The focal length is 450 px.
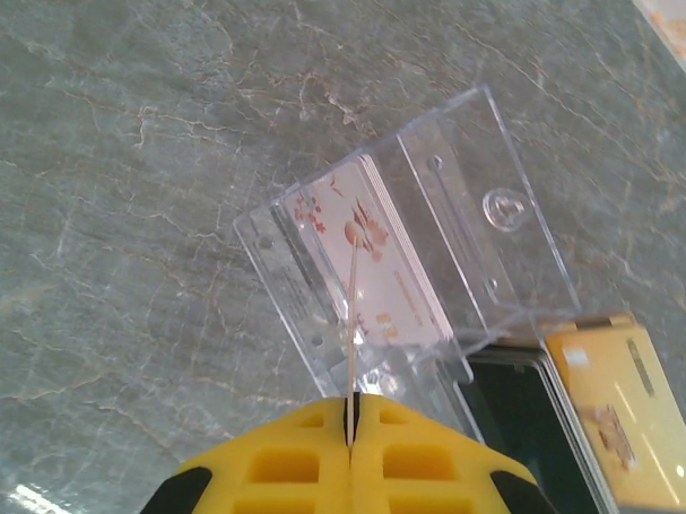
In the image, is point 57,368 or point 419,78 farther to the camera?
point 419,78

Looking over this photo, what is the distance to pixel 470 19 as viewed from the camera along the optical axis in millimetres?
278

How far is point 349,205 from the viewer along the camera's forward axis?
192 millimetres

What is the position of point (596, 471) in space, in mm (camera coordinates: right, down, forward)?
(105, 89, 182)

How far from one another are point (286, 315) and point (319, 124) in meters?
0.109

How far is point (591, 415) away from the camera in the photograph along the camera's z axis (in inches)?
7.38

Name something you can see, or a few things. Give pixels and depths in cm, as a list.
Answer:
- card [385,277]: 19.6 cm
- tray [496,211]: 28.3 cm

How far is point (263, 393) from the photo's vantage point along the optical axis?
9.53 inches

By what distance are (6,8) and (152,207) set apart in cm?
11.2

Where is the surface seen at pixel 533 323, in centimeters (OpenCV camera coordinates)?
(8.2, 2.9, 19.0)

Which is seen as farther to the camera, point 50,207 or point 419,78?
point 419,78

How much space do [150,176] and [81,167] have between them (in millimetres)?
32

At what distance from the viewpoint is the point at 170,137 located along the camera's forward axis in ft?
0.751

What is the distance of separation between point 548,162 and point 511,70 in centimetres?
6.5

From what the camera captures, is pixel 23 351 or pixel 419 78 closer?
pixel 23 351

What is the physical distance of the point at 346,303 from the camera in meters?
0.247

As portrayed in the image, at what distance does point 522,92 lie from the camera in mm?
289

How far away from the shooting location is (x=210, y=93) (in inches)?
9.24
